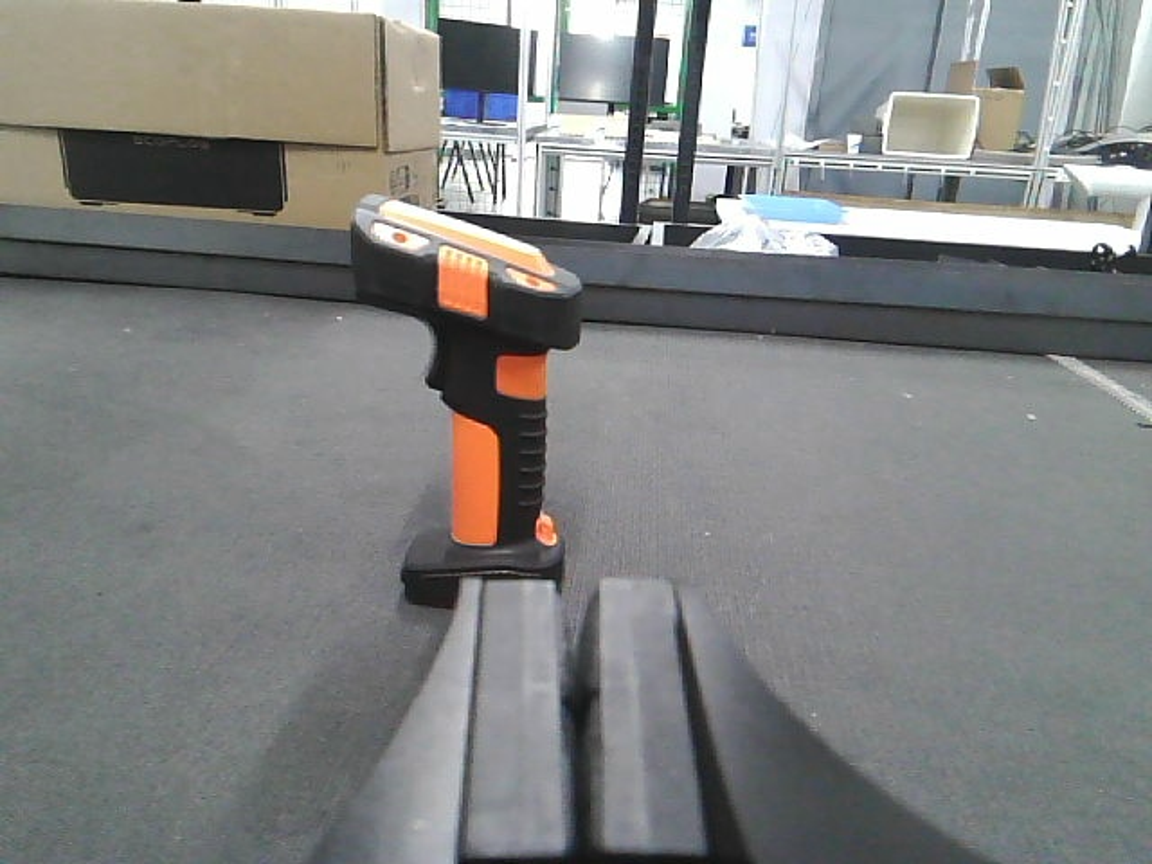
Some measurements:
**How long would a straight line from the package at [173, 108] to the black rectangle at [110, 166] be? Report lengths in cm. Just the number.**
10

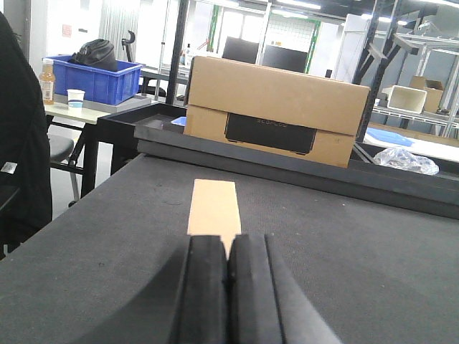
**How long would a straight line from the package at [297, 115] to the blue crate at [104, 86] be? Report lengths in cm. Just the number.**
97

